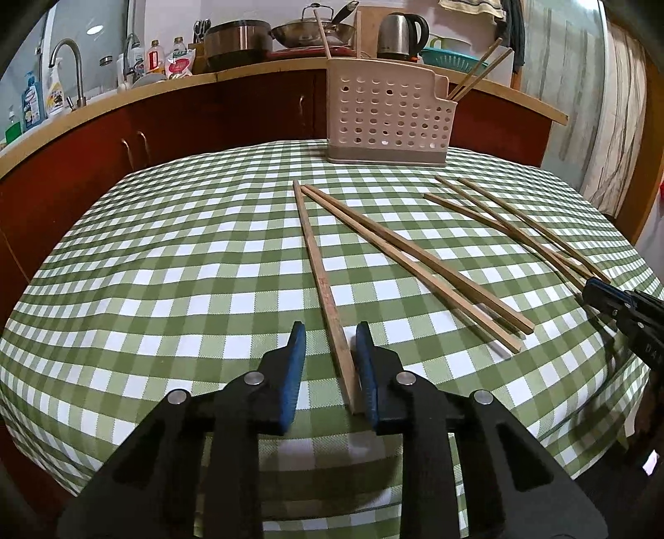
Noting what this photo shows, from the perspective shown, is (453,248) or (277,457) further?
(453,248)

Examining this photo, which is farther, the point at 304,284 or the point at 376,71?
the point at 376,71

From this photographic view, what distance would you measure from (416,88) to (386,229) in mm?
216

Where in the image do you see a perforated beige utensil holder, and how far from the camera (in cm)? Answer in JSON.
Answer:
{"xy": [384, 112], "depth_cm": 27.5}

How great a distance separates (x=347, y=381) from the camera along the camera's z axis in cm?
10.8

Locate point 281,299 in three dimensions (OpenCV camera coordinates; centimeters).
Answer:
(-2.9, 1.8, 14.5)

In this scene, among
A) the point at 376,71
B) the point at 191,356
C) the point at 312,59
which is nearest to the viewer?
the point at 191,356

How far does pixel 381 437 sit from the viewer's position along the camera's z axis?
3.48 inches

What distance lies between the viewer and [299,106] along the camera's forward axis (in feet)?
2.14

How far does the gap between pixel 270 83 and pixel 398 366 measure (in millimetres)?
827

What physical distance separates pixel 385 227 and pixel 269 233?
9.4 centimetres

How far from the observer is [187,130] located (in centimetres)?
60.0

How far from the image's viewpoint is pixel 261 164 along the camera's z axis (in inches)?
12.68

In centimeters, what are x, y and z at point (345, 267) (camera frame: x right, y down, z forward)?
(0.8, 0.0, 16.7)

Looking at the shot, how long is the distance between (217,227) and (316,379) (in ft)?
0.52

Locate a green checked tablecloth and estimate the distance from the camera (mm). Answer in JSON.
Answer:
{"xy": [187, 270], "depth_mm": 160}

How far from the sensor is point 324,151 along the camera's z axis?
36.3cm

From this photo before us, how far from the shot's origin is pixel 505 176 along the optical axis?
0.35 m

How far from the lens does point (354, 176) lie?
285 millimetres
